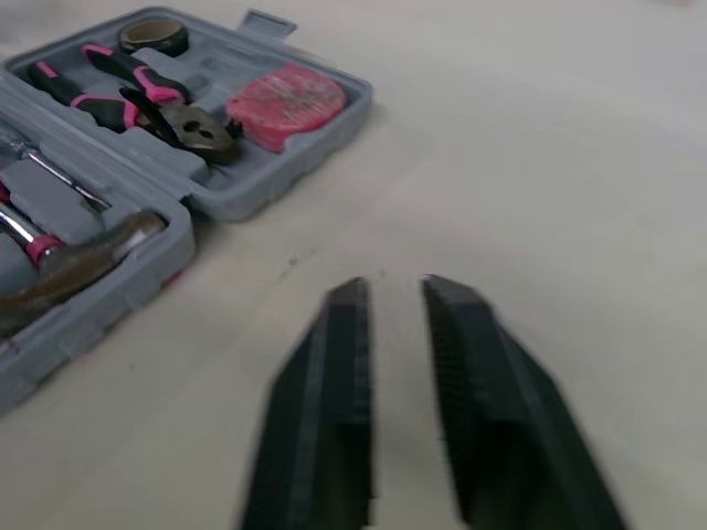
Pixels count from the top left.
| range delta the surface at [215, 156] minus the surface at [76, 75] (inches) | -2.4 |
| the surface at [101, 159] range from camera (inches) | 7.6 |
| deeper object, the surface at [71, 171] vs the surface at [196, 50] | surface at [196, 50] |
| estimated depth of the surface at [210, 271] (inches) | 7.2 |
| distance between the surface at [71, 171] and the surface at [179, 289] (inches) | 3.2 |
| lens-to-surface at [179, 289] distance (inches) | 7.0 |
